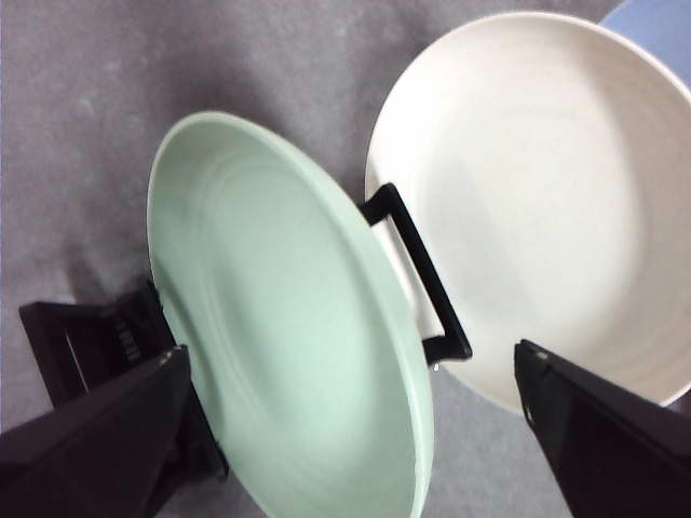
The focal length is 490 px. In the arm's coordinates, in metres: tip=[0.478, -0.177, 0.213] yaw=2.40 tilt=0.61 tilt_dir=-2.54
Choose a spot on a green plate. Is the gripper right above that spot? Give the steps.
Green plate: at (282, 336)
Going straight down, the gripper lands at: (322, 365)
Offset right in the image ≈ -0.018 m
Offset up in the image ≈ 0.016 m
Image right, in the arm's axes = (cos(yaw), sin(yaw)) = (cos(2.40), sin(2.40)) = (-0.737, 0.675)
Image up, in the arm's axes = (-sin(yaw), cos(yaw)) = (-0.675, -0.737)
Move = offset right · image right + offset up · image up = -0.018 · (-0.737, 0.675) + 0.016 · (-0.675, -0.737) = (0.002, -0.024) m
Target = tip + move = (0.478, -0.177) + (0.002, -0.024) = (0.480, -0.201) m
Distance to move = √(0.002² + (-0.024)²) = 0.024 m
Lined up (within 0.02 m)? 0.024 ≥ 0.02, so no
